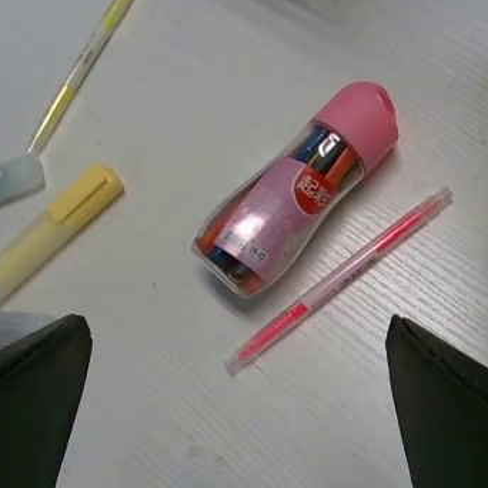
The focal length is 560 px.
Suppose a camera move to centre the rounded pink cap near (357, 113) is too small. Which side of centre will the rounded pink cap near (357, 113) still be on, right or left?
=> right
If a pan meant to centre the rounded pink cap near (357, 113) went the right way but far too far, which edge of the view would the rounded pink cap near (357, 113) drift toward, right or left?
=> left
